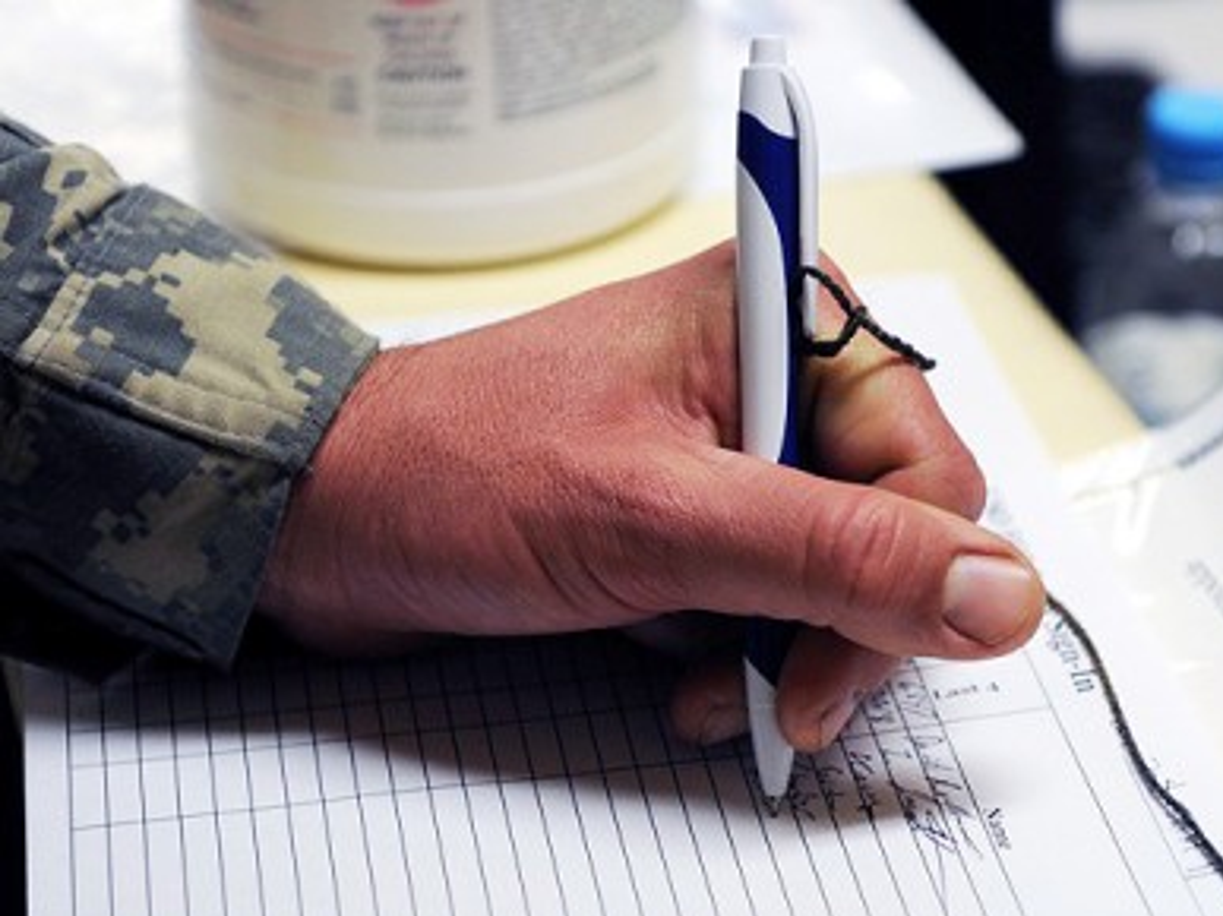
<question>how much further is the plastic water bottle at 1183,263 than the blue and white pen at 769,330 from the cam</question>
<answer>43.6 cm</answer>
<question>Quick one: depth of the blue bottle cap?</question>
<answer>88.2 cm</answer>
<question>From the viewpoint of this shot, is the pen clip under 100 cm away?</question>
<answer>yes</answer>
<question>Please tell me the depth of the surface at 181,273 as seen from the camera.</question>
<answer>57.7 cm</answer>
